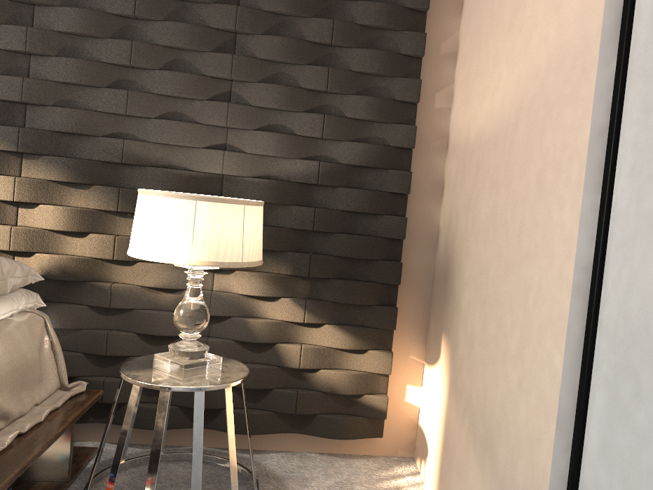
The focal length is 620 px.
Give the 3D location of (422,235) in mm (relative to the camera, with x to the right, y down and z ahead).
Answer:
(436, -44, 2758)

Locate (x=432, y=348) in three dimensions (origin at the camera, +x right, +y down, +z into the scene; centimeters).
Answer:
(46, 45, 264)

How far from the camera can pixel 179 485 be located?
2421 millimetres

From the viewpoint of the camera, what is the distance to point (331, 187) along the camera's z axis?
2668mm

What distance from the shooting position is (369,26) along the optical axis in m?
2.62

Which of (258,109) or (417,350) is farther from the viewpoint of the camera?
(417,350)

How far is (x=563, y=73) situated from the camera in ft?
4.72

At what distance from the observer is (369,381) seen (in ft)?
8.95

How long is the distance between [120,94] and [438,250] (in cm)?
148

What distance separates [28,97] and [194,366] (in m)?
1.29

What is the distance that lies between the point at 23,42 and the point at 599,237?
2328 millimetres

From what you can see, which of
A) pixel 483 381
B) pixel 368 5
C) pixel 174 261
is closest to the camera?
pixel 483 381

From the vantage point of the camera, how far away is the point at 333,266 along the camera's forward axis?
2680 millimetres

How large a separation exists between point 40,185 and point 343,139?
1244 mm

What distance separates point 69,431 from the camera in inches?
91.5

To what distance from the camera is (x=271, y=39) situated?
102 inches

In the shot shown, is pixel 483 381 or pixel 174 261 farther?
pixel 174 261

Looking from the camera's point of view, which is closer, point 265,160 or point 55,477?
point 55,477

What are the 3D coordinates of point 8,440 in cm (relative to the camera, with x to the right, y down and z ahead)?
(-99, 61, 204)

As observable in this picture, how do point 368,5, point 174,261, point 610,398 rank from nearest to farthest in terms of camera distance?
point 610,398 → point 174,261 → point 368,5

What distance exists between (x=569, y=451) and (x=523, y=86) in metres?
1.01

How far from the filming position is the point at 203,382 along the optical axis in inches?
84.7

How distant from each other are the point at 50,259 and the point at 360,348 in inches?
52.1
